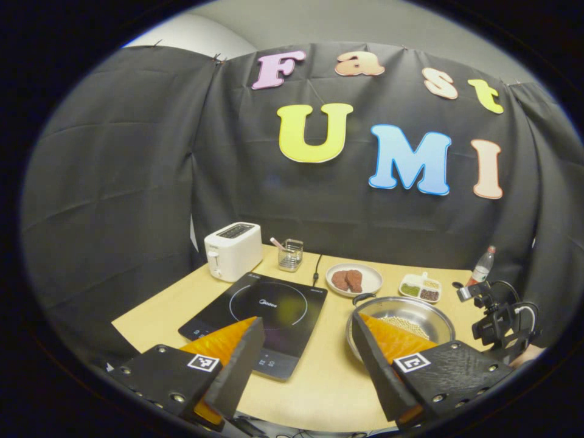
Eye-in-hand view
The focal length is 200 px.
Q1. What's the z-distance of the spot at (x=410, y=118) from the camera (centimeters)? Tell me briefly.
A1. Looks like 62.1 cm.

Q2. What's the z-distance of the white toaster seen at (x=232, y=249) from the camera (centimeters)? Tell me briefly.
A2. Looks like 61.3 cm.

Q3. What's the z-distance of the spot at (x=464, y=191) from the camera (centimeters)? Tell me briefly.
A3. Looks like 60.8 cm.

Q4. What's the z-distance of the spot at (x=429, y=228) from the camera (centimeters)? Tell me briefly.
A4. Looks like 71.4 cm.

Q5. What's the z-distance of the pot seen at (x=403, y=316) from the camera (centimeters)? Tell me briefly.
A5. Looks like 42.1 cm.

